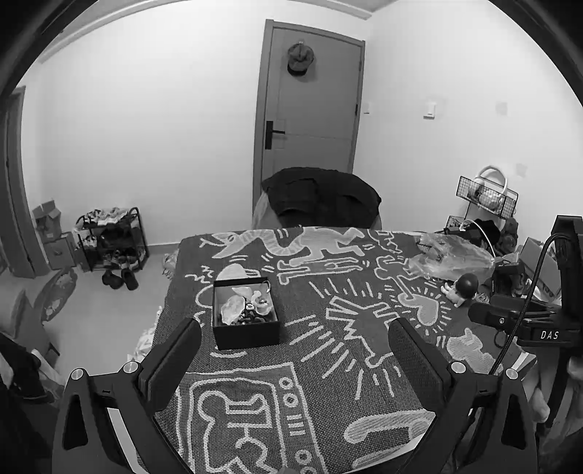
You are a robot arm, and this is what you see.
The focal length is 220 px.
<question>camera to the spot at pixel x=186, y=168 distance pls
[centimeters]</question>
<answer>153.9</answer>
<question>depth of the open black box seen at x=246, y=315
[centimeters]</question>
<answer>34.7</answer>
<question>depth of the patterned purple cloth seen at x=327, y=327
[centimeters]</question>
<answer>39.2</answer>
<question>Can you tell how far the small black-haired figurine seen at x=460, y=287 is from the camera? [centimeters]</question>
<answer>42.8</answer>
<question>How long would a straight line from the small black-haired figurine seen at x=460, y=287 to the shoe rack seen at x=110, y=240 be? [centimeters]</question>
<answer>215.2</answer>
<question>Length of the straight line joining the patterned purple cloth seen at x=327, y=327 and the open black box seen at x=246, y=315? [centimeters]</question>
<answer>14.9</answer>
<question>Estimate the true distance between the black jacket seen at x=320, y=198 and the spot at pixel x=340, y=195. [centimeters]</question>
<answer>8.1</answer>
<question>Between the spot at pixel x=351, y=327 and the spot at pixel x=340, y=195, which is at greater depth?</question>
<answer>spot at pixel x=340, y=195</answer>
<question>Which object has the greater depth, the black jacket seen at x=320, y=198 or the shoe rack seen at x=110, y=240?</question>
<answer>shoe rack</answer>
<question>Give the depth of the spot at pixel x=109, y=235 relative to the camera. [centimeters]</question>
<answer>139.6</answer>
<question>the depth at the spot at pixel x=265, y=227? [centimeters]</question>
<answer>83.0</answer>
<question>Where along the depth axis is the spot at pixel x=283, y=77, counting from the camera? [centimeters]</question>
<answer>133.5</answer>
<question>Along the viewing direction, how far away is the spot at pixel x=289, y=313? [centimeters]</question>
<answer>42.0</answer>
